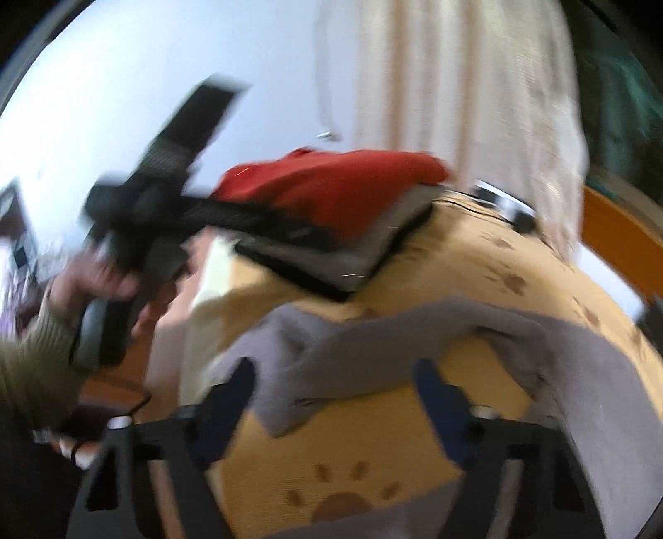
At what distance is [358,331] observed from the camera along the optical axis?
0.607 ft

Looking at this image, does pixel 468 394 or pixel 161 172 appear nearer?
pixel 161 172

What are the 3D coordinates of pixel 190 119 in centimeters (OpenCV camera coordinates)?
(-8.4, -9.9, 10.5)

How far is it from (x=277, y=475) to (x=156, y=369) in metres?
0.15

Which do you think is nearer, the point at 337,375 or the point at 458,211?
the point at 337,375

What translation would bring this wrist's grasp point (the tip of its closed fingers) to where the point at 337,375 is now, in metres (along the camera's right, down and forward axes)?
(0.000, 0.020, 0.035)

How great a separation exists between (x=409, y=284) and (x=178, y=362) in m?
0.25

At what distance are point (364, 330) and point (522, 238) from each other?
441 millimetres

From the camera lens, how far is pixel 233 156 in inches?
37.03

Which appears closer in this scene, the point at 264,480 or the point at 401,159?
the point at 264,480

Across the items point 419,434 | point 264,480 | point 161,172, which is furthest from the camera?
point 419,434

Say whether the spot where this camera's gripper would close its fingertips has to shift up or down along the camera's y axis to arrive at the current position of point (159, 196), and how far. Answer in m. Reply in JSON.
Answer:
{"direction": "up", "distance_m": 0.083}

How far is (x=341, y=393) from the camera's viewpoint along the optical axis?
0.530 feet

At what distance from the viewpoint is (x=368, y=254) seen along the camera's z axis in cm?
24.4

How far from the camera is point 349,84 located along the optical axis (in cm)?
84.1

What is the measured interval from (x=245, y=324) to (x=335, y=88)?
3.611 ft

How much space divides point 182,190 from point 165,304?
104mm

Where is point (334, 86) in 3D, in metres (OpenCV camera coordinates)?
(-0.004, -0.883, 0.840)

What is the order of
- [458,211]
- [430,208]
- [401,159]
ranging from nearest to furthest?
[401,159], [430,208], [458,211]

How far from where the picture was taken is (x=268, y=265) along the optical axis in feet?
0.91

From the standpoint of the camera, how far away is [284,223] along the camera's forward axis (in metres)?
0.14

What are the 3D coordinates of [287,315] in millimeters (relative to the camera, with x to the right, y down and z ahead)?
(-43, 22, 224)

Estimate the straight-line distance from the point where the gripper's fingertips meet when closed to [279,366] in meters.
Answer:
0.06

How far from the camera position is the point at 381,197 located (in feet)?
0.76

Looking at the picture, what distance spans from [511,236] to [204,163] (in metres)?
1.14

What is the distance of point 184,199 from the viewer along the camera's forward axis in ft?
0.34

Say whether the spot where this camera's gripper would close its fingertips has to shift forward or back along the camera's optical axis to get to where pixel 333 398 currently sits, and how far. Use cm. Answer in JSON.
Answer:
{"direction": "forward", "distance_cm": 4.0}
